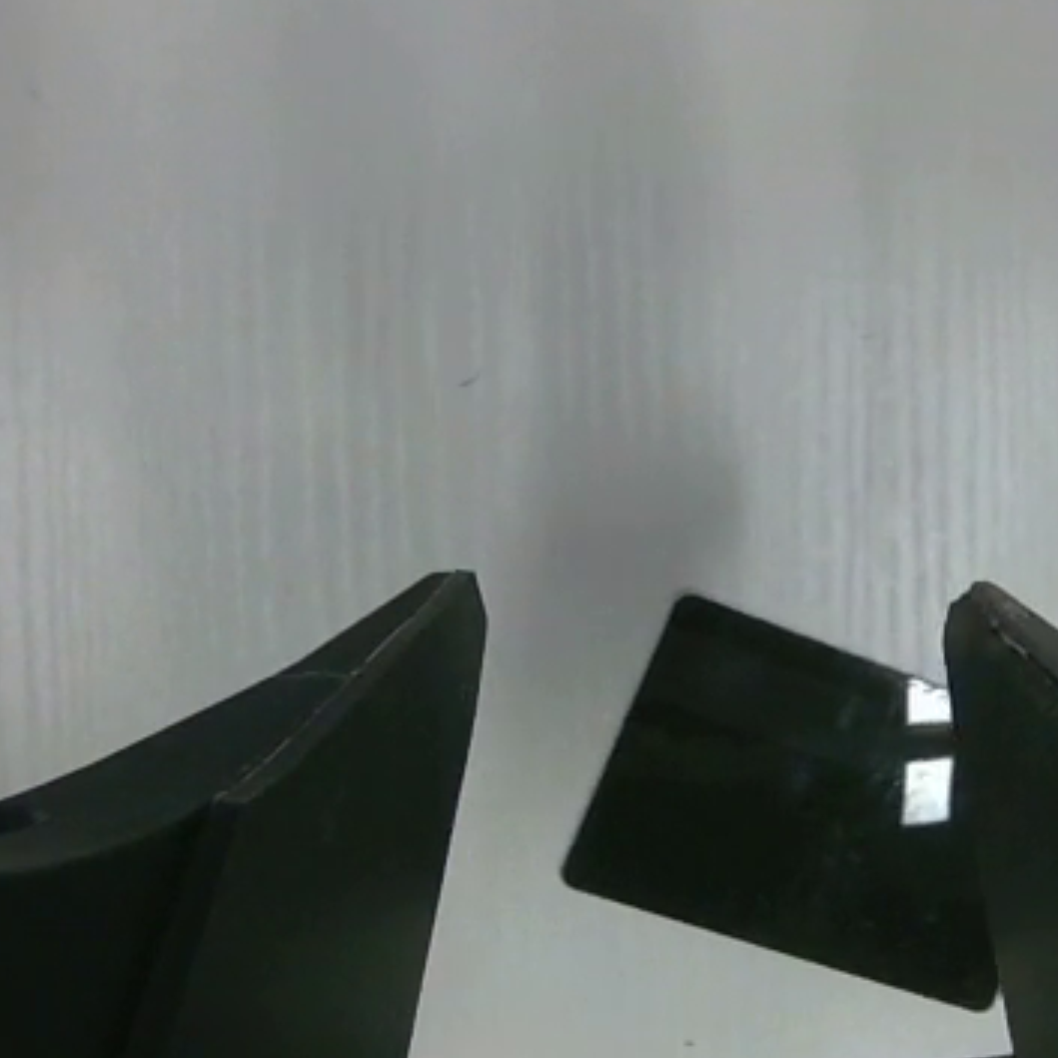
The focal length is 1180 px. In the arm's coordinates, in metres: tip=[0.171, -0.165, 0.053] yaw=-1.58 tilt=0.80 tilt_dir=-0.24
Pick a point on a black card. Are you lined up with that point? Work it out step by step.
Black card: pixel (774, 807)
Spot straight below the gripper: (650, 556)
Error right in the image ≈ 0.021 m
Error up in the image ≈ -0.045 m
Image right, in the arm's axes = (cos(yaw), sin(yaw)) = (cos(-1.58), sin(-1.58)) = (-0.009, -1.000)
Image up, in the arm's axes = (-sin(yaw), cos(yaw)) = (1.000, -0.009)
Move = error right * image right + error up * image up = 0.021 * (-0.009, -1.000) + (-0.045) * (1.000, -0.009) = (-0.045, -0.021) m
New position = tip + move = (0.171, -0.165) + (-0.045, -0.021) = (0.126, -0.186) m
Length of the move = sqrt((-0.045)^2 + (-0.021)^2) = 0.050 m
Lined up (within 0.02 m)? 0.050 >= 0.02, so no
